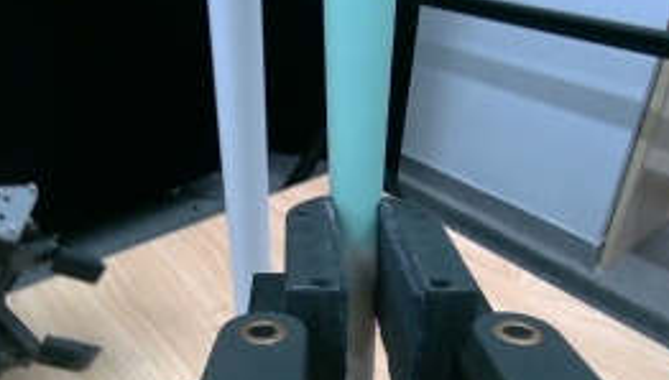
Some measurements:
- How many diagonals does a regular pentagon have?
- A regular pentagon has five diagonals.
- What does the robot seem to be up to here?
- Gripping a teal rod
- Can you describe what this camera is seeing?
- A black gripper is closed around a teal rod above a light wooden surface, with a pale white rod standing just to its left. Part of another mechanical device with dark fingers shows at the left edge. Behind are a black backdrop, a dark frame and a pale panel.
- Find the distance between pixel (453, 274) and the teal handle at pixel (358, 57). Round it.
- 3 cm.
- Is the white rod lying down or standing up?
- Standing upright
